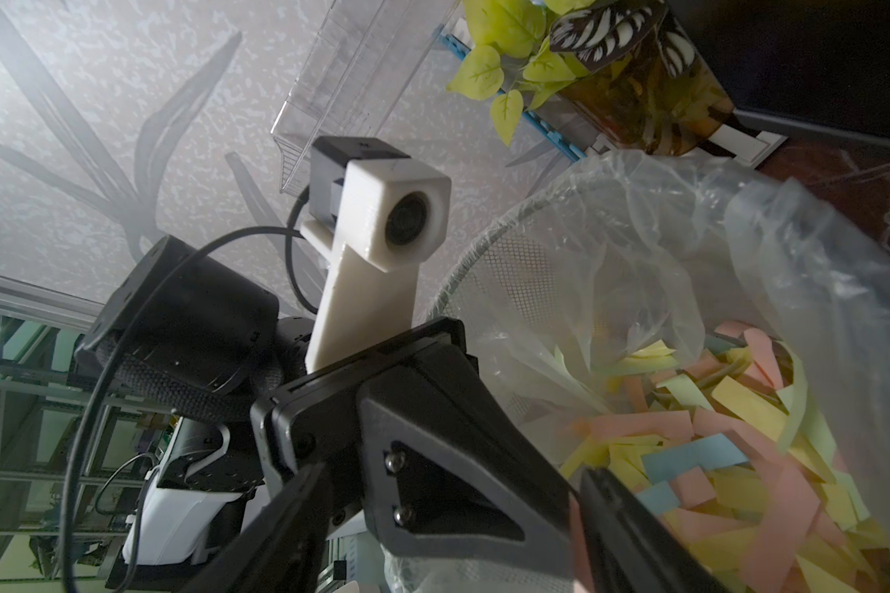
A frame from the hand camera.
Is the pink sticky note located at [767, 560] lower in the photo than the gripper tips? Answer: yes
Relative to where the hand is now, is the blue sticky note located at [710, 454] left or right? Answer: right
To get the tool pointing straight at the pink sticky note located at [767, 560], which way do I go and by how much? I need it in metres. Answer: 0.192 to the right, 0.155 down
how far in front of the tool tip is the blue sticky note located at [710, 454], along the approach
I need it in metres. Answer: 0.117
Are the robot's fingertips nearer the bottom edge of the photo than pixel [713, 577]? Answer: no
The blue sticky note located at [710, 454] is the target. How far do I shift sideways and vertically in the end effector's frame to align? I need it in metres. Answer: 0.185 to the right, 0.134 down
